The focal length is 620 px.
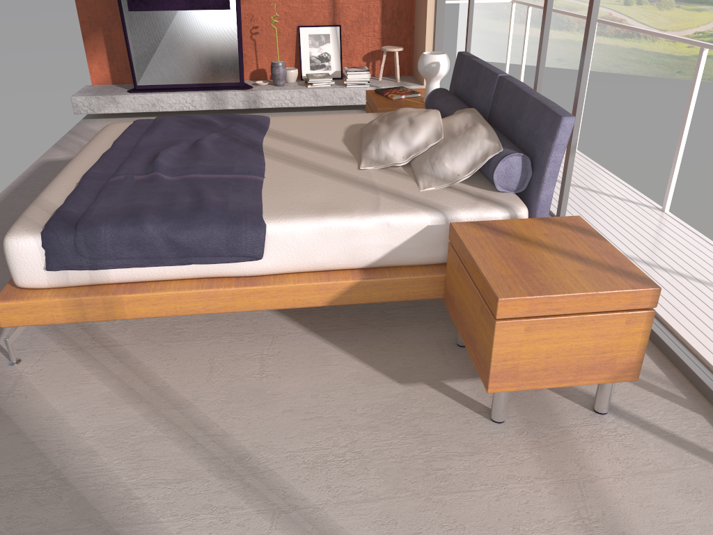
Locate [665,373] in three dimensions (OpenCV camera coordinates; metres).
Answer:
(1.28, 0.44, 2.56)

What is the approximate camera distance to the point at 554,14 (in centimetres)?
2121

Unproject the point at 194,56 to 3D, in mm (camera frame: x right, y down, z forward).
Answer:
(-1613, -2105, 6152)

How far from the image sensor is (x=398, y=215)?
2626 mm

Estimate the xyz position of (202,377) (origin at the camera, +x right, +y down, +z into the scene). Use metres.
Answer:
(-0.64, 0.45, 2.56)

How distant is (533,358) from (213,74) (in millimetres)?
5131

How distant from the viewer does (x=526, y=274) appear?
214 centimetres

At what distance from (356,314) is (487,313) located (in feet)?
3.21

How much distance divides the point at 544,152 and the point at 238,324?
5.23 ft

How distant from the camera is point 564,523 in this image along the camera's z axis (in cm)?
190

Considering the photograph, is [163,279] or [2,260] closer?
[163,279]

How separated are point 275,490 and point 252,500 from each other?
0.27ft

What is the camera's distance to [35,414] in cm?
236

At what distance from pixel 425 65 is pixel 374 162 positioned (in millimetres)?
1446

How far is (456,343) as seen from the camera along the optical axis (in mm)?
2762

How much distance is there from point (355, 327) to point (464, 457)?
2.97 ft

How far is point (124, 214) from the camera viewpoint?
2.55 metres

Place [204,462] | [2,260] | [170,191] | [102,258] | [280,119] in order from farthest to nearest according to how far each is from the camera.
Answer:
[280,119], [2,260], [170,191], [102,258], [204,462]

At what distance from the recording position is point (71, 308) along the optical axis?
256 centimetres

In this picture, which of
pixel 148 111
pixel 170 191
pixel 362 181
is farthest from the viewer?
pixel 148 111

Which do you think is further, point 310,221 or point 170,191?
point 170,191

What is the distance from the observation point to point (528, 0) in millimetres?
21478

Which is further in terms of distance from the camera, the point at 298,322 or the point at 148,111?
the point at 148,111
